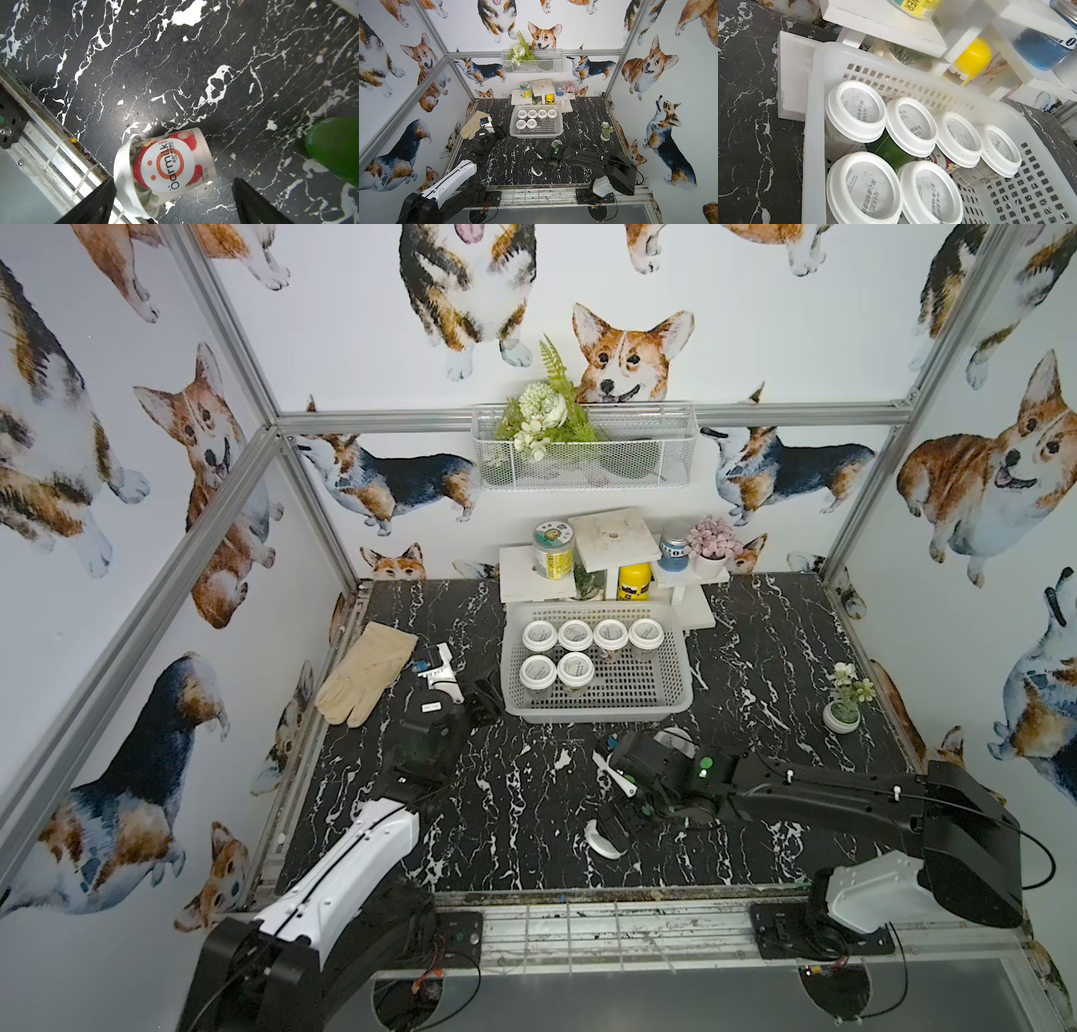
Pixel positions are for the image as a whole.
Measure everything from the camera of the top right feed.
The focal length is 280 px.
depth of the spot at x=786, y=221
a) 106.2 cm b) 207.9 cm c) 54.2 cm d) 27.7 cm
d
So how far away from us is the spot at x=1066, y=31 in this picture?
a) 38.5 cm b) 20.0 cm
a
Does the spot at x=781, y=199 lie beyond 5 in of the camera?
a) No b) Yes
b
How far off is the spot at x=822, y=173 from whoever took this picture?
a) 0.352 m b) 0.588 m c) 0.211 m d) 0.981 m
c
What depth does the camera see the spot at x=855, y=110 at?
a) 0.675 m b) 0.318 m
b
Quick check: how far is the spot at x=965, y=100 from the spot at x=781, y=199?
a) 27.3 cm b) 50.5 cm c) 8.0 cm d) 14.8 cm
a
